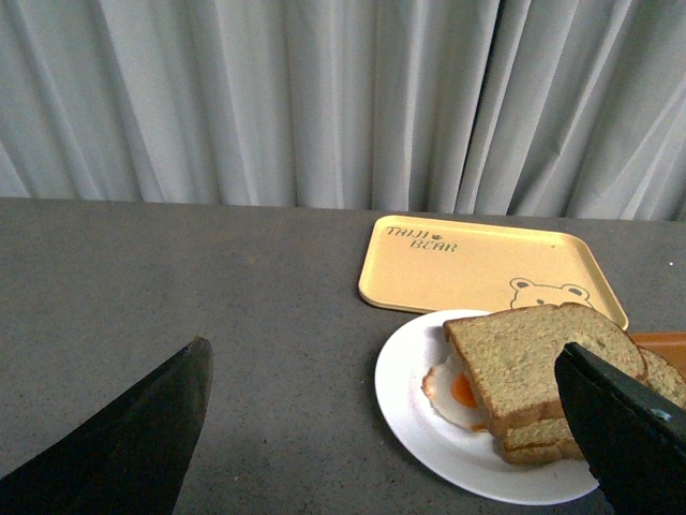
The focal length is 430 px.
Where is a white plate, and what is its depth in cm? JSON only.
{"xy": [461, 455], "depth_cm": 33.9}
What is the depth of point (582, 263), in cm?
59.9
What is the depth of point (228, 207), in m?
0.761
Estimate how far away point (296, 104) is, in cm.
64.6
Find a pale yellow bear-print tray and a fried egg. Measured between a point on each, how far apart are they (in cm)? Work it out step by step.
Pale yellow bear-print tray: pixel (427, 265), depth ≈ 58.8 cm
Fried egg: pixel (446, 388), depth ≈ 39.3 cm
Gap in the image plane ≈ 11.4 cm
Depth gap = 58.8 − 39.3 = 19.5 cm
Straight-line distance = √(gap in the image plane² + depth gap²) = √(11.4² + 19.5²) = 22.6 cm
